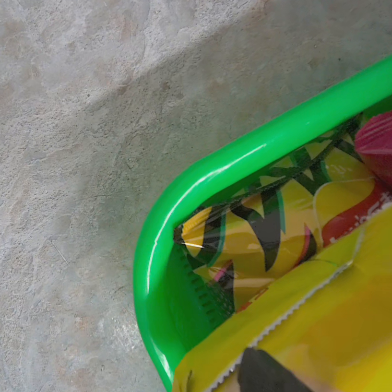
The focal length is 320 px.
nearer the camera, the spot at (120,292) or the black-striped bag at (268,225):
the black-striped bag at (268,225)
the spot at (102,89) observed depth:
0.23 m
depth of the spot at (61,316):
0.24 m
